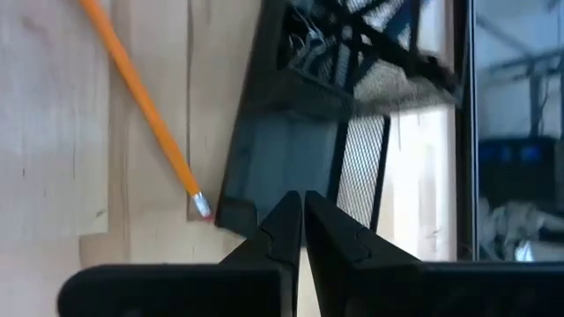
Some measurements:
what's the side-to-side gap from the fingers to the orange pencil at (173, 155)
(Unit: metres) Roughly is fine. Left 0.08 metres.
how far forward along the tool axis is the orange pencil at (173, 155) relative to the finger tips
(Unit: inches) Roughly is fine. 3 inches.
